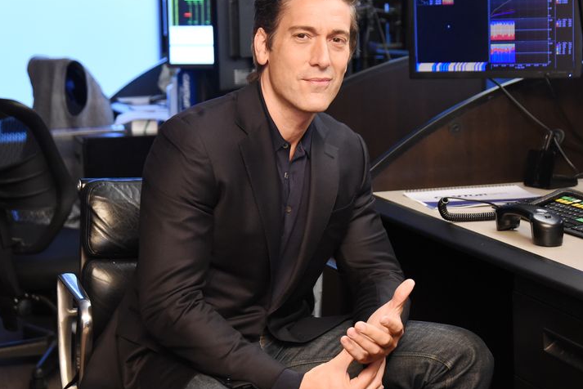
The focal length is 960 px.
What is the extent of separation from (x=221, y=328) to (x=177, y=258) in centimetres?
14

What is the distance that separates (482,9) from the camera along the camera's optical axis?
2.50 metres

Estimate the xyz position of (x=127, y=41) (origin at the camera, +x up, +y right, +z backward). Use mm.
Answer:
(1063, -1139, -6650)

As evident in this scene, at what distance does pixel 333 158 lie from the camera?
1905 millimetres

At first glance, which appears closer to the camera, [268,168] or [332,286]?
[268,168]

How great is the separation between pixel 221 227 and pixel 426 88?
153 cm

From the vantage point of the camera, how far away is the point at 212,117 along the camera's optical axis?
1.81m

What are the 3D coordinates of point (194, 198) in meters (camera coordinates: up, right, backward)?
(-0.01, -0.17, -1.72)

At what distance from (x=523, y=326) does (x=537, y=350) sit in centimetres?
6

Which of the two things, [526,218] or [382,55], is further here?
[382,55]

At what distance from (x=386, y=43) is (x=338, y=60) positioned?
2.31m

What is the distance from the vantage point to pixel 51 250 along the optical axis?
3.25 meters

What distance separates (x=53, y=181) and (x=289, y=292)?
151 cm

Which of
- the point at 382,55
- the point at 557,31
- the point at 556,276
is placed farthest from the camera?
the point at 382,55

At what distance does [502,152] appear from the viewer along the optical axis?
2569mm

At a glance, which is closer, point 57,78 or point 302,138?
point 302,138

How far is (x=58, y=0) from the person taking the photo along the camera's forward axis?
6.45 meters

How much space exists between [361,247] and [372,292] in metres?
0.11

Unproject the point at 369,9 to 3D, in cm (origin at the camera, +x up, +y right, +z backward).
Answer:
(70, 30, -363)

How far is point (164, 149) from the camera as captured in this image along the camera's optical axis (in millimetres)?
1776

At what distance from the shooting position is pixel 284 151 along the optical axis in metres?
1.87

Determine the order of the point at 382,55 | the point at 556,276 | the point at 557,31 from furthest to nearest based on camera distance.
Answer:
the point at 382,55 → the point at 557,31 → the point at 556,276

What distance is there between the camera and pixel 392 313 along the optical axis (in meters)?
1.66
